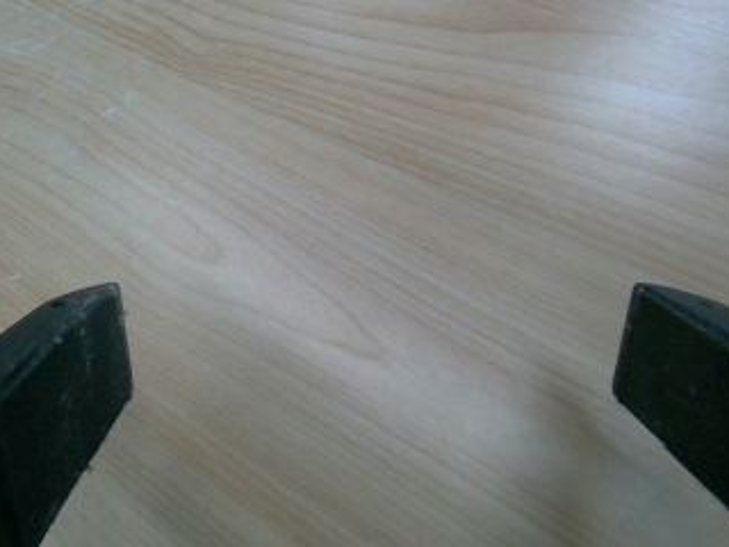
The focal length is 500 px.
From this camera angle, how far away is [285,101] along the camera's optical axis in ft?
0.50

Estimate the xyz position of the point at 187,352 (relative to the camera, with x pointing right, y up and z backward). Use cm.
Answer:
(-4.1, -1.8, -11.4)

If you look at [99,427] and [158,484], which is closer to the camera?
[99,427]

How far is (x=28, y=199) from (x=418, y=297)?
0.11 metres

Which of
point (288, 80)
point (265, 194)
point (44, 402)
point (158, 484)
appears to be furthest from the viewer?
point (288, 80)

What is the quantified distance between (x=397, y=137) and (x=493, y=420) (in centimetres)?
8.1

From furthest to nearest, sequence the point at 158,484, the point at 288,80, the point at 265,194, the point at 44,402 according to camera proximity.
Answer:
the point at 288,80
the point at 265,194
the point at 158,484
the point at 44,402

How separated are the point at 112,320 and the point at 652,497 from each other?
10.6cm

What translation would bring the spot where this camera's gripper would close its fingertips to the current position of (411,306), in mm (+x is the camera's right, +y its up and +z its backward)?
(10, -1, -6)

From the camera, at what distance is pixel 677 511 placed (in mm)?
98

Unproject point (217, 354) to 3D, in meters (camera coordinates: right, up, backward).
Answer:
(-0.034, -0.019, -0.113)

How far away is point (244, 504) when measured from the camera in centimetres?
9.8

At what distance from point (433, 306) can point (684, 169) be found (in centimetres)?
8.0

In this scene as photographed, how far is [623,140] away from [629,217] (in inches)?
1.04

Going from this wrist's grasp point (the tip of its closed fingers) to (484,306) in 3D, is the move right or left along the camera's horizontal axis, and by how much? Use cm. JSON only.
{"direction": "right", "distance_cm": 2.7}

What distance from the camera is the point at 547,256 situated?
0.410 ft

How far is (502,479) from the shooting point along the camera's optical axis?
101 mm

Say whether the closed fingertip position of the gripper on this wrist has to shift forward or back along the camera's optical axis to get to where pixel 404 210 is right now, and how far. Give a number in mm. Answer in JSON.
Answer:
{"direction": "forward", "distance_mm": 19}

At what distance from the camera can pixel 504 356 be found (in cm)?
11.3

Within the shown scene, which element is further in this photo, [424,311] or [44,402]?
[424,311]

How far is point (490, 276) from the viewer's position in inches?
4.81

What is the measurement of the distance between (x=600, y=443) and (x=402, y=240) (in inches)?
2.46

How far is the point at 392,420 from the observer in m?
0.11

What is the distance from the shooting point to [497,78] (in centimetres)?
15.4

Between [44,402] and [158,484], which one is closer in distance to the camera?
[44,402]

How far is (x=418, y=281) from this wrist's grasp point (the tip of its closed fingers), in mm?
15

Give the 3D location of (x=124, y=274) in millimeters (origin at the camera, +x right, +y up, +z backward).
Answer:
(-62, 0, -123)
